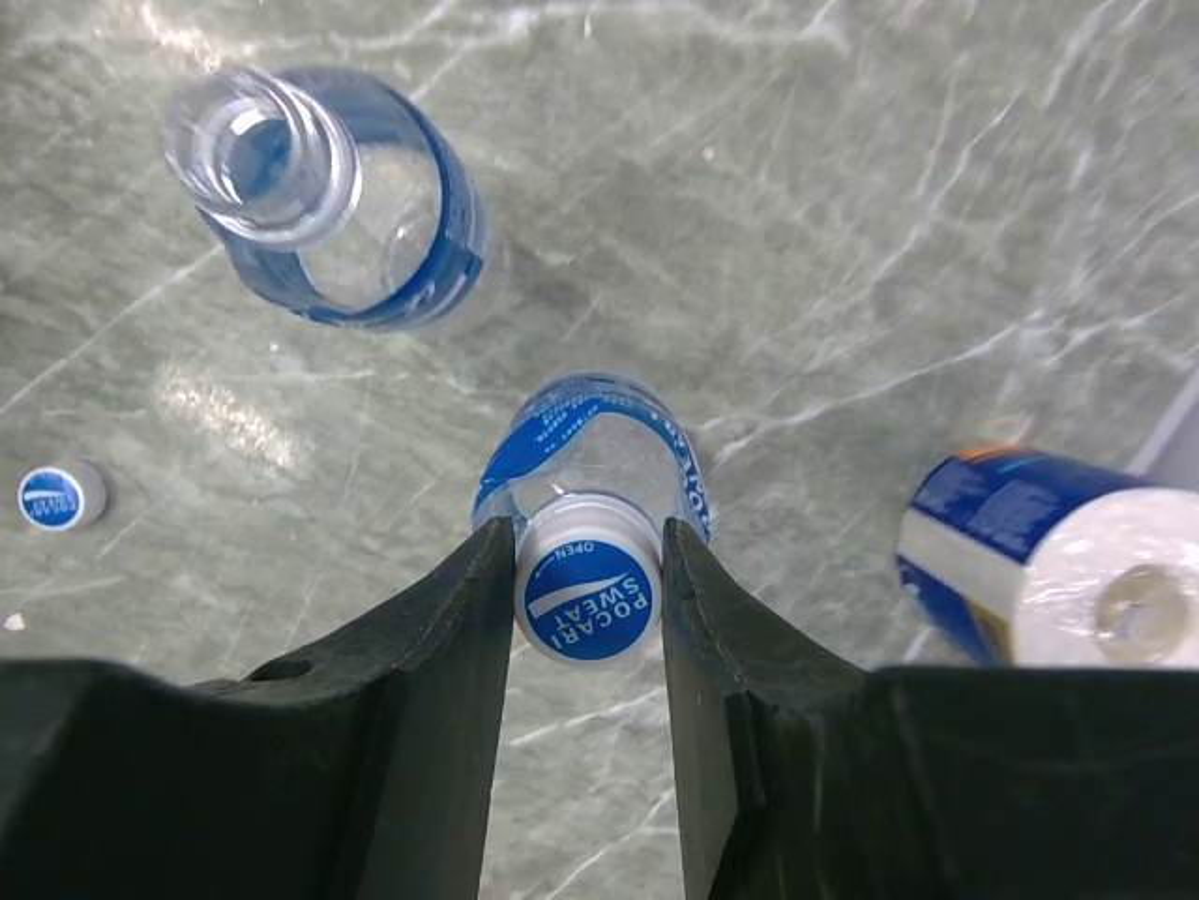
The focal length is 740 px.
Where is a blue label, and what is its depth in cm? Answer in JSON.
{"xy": [589, 599], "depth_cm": 14.3}
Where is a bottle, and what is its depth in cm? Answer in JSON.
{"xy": [343, 207], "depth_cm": 15.1}
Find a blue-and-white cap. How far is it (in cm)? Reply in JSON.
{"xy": [589, 557], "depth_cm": 14.0}
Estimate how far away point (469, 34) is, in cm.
32.4
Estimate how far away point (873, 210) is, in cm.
34.7
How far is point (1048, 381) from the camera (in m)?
0.366
